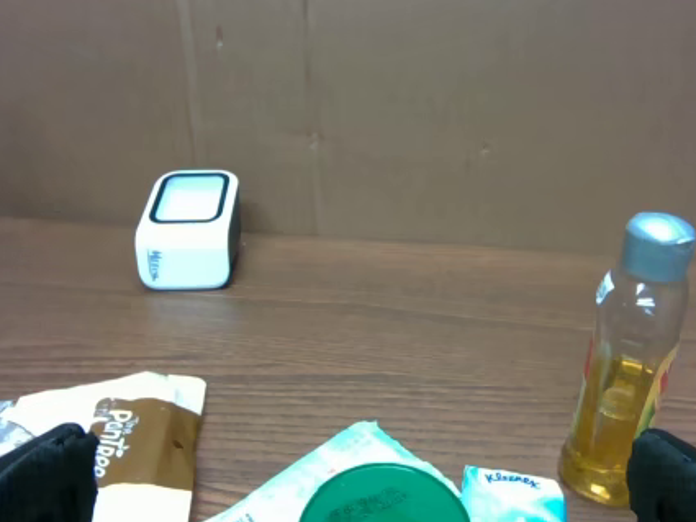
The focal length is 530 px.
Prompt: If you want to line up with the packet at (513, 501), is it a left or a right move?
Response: right

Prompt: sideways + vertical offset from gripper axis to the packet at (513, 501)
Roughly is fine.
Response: right: 3 in / down: 6 in

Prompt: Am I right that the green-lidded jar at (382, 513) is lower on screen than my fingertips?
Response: yes

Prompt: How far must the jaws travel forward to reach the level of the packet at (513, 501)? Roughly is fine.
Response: 5 in

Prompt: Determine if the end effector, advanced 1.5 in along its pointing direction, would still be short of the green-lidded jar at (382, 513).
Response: yes

